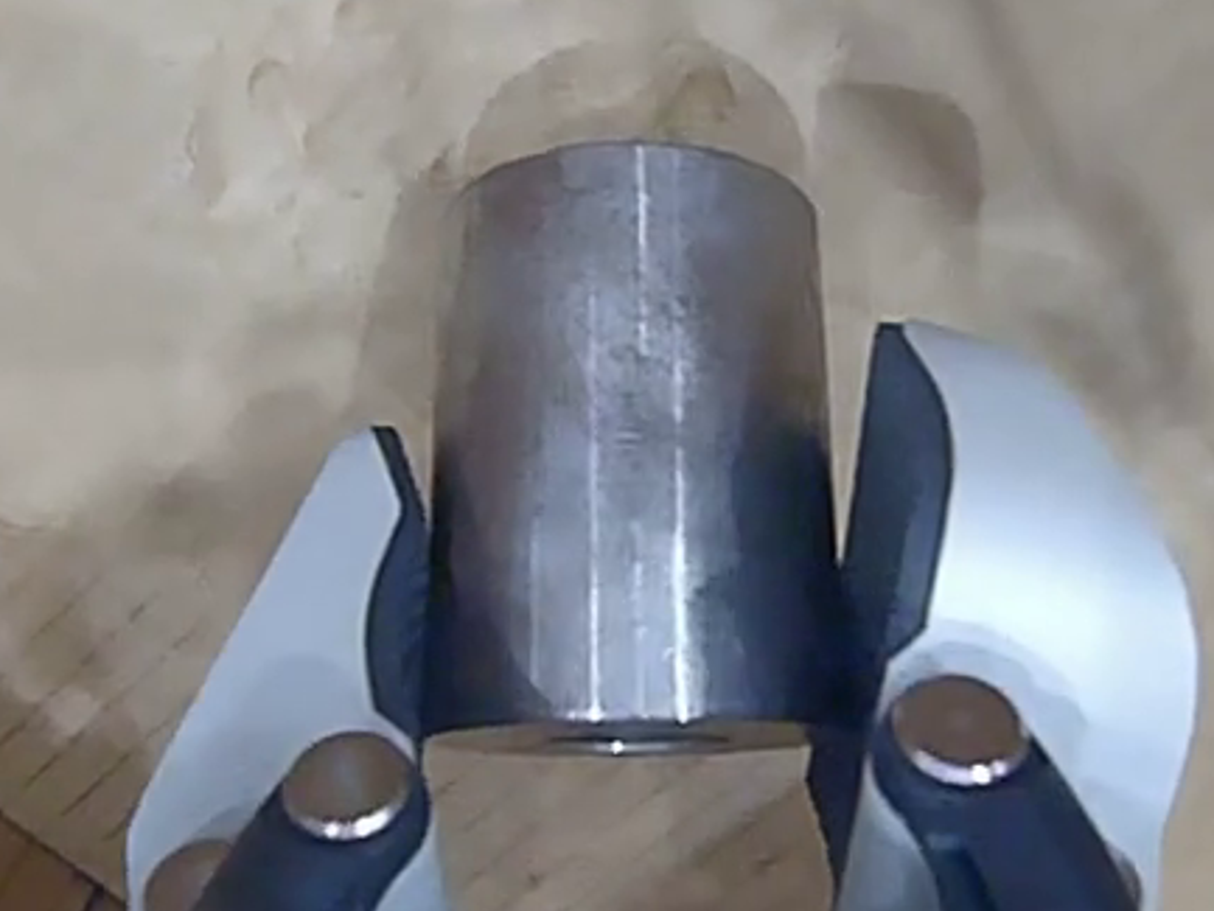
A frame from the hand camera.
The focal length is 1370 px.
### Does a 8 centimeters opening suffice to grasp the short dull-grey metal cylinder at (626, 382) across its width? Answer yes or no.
Yes

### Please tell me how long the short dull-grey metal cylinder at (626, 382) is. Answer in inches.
1.9 inches

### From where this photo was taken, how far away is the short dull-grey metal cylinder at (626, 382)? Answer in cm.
10.8 centimeters

